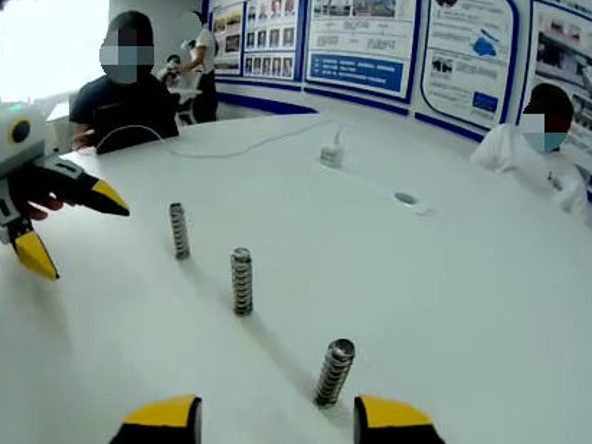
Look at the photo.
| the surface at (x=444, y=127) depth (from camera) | 198.9cm |
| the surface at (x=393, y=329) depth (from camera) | 23.5cm |
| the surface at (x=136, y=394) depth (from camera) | 15.6cm |
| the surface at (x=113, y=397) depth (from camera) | 15.0cm |
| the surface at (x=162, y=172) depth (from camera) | 50.8cm |
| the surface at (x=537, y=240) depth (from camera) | 43.7cm |
